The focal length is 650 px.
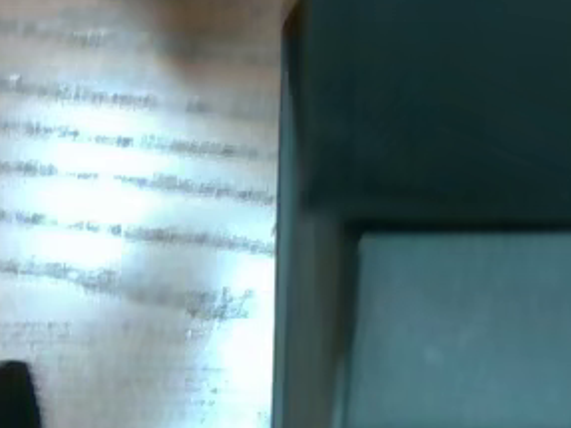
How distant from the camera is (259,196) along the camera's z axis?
0.504 ft

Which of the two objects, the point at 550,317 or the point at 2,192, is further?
the point at 550,317

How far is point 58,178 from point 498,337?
0.394 ft

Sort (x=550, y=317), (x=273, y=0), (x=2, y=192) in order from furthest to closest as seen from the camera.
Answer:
1. (x=550, y=317)
2. (x=2, y=192)
3. (x=273, y=0)

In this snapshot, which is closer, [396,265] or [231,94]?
[231,94]

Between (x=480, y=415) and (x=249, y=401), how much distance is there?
0.220 feet

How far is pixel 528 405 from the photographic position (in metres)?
0.19

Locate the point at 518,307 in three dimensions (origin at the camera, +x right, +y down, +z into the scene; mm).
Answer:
(62, 25, 171)

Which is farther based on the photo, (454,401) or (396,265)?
(454,401)

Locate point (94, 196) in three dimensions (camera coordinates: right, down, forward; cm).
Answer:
(-4.4, -0.4, 15.3)

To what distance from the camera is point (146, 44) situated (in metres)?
0.14

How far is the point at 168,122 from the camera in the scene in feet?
0.47

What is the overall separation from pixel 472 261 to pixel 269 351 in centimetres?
5.9

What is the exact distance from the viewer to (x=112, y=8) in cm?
13.1

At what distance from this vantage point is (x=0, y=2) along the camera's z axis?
0.427ft

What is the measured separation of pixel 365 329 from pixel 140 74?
86 mm

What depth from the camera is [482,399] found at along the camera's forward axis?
187mm

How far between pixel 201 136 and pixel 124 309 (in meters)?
0.05

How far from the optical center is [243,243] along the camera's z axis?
0.526ft

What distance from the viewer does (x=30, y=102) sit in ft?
0.46

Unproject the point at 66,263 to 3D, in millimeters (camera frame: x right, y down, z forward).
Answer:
(-53, 12, 162)

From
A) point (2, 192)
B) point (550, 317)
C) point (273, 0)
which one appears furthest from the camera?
point (550, 317)

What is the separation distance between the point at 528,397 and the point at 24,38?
0.531 ft
